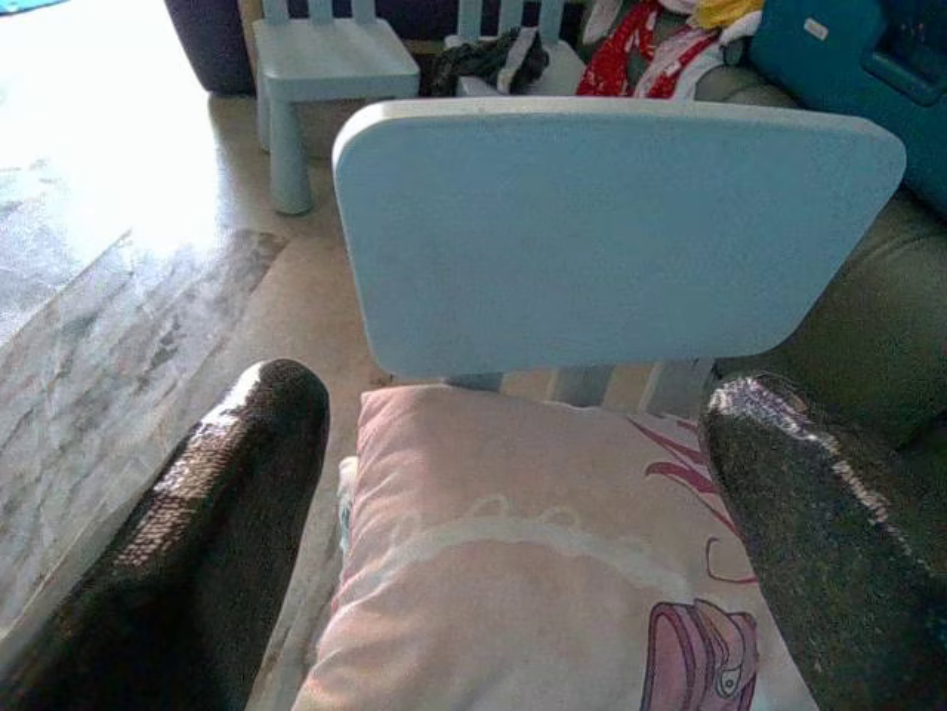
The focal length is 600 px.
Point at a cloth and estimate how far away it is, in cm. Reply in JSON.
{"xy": [511, 59], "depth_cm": 111.6}
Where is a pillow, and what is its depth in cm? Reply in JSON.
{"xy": [548, 559], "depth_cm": 33.5}
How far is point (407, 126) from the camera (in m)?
0.29
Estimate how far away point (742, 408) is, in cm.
9.3
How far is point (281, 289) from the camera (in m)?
1.11
